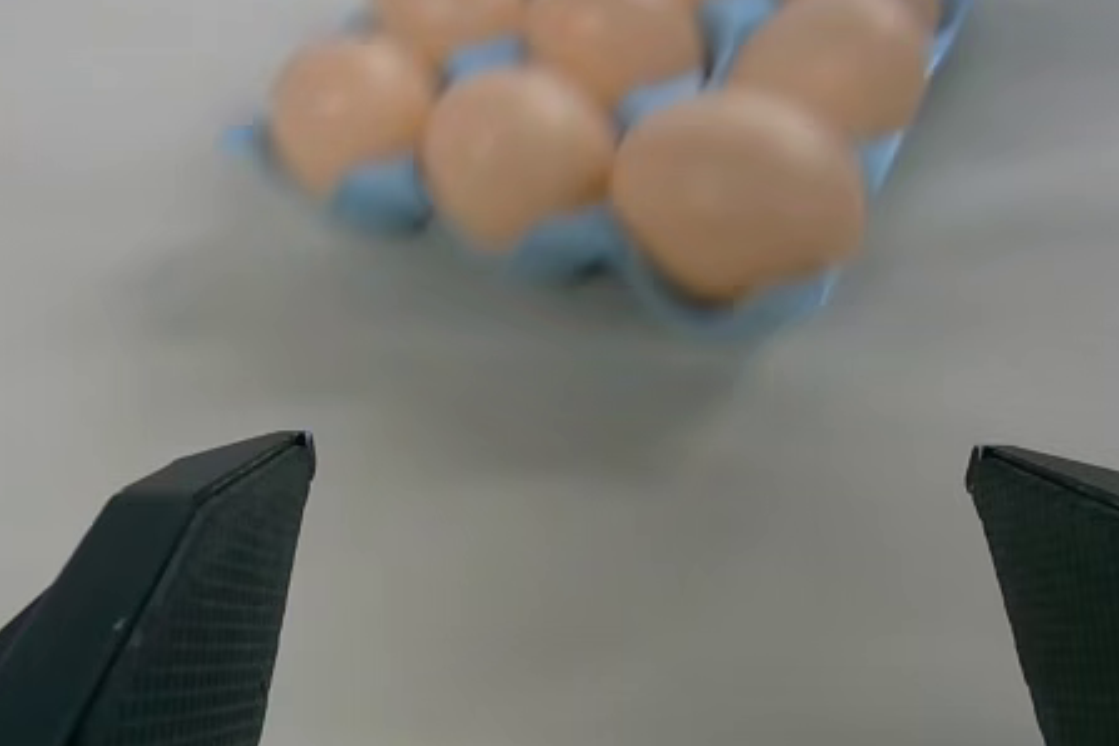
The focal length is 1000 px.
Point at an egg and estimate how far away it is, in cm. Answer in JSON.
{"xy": [737, 194], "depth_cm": 17.8}
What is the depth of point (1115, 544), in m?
0.075
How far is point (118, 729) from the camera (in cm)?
6.0
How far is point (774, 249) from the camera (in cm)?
17.9
